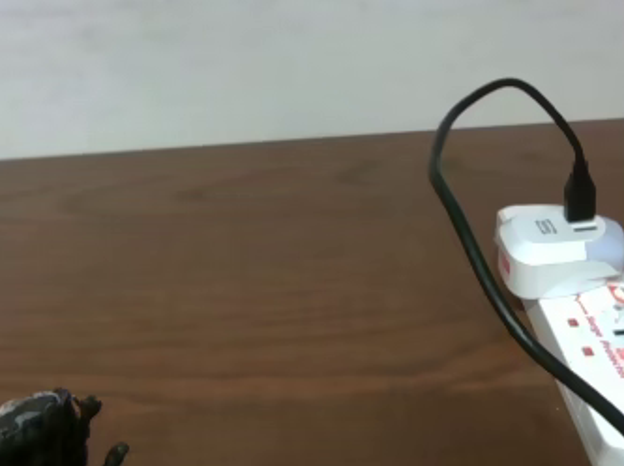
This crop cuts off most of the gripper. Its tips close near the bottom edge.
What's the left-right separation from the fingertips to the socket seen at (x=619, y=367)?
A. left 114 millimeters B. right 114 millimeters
B. right 114 millimeters

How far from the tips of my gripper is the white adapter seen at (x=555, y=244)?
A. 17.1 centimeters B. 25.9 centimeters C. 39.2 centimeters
B. 25.9 centimeters

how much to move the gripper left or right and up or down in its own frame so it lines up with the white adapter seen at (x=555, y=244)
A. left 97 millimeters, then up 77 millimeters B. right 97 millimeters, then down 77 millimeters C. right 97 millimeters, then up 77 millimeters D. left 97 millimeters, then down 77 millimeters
B. right 97 millimeters, then down 77 millimeters

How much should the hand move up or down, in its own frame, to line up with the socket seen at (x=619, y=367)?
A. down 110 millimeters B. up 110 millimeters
A. down 110 millimeters

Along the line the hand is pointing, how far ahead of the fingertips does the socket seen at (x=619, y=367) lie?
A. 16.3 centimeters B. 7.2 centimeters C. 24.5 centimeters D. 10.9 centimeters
A. 16.3 centimeters

